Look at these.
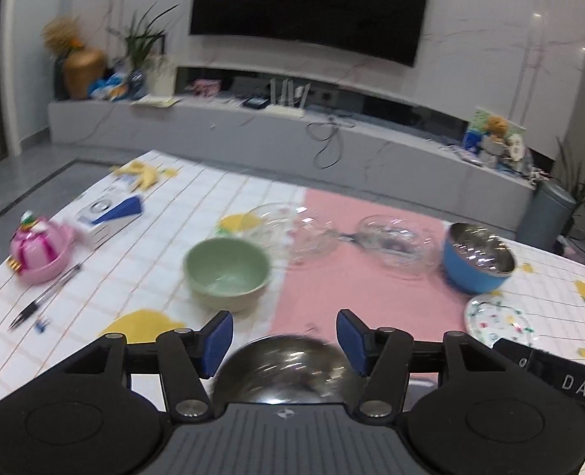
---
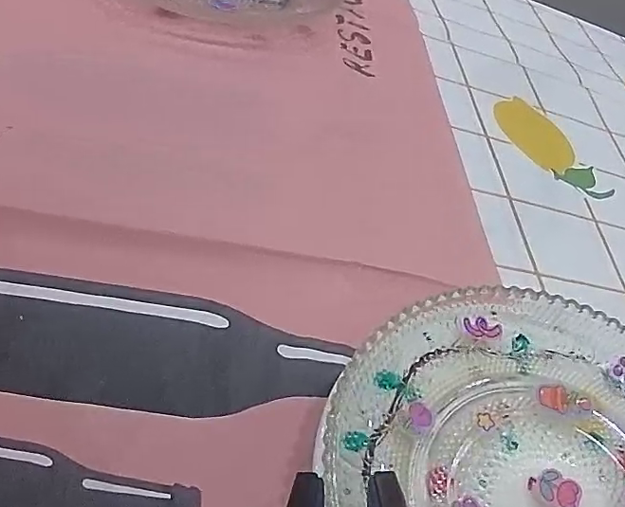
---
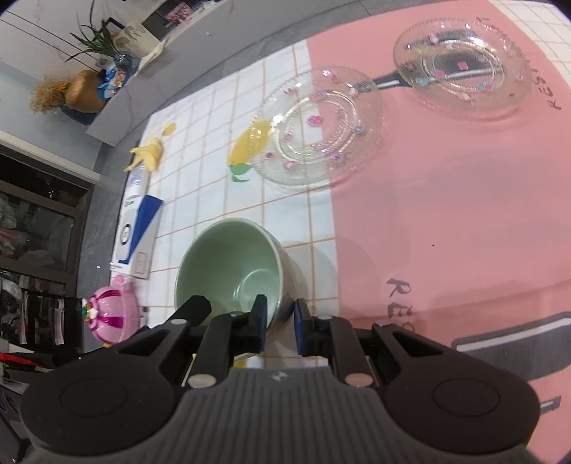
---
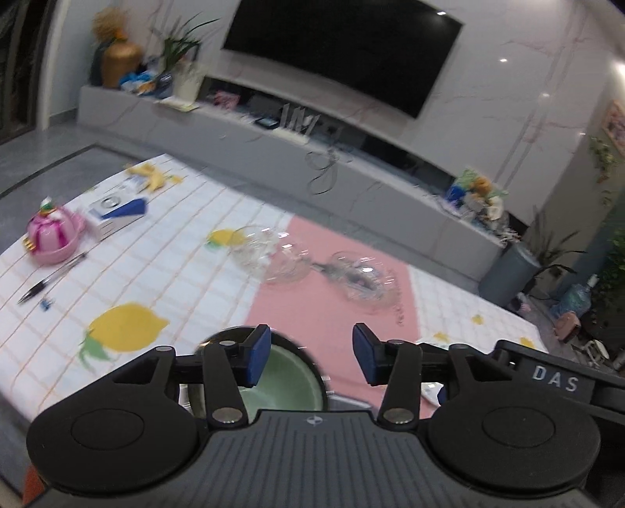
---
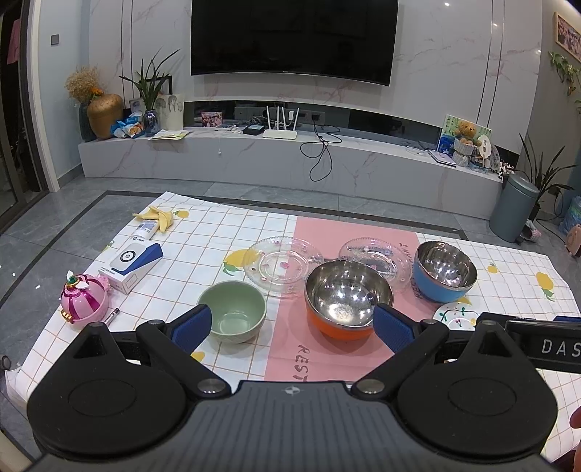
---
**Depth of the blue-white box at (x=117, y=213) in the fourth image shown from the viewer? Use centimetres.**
about 39.3 centimetres

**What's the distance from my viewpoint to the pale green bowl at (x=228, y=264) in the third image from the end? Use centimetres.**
about 20.3 centimetres

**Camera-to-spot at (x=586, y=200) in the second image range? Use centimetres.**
about 34.3 centimetres

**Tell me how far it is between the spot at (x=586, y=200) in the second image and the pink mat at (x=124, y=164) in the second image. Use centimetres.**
about 22.5 centimetres

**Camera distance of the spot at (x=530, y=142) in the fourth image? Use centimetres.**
about 141.7 centimetres

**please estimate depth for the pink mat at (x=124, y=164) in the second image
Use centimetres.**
about 26.0 centimetres

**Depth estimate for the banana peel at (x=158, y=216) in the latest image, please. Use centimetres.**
about 57.4 centimetres

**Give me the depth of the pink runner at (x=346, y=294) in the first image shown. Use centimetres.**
about 40.2 centimetres

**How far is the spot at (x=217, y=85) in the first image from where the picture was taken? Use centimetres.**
about 166.2 centimetres

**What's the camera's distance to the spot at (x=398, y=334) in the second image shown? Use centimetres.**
about 21.2 centimetres

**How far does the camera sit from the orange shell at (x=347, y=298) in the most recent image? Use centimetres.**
about 40.6 centimetres

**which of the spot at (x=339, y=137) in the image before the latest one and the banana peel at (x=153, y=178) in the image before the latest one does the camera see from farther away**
the spot at (x=339, y=137) in the image before the latest one

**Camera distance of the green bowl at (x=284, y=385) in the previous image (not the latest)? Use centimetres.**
about 25.3 centimetres

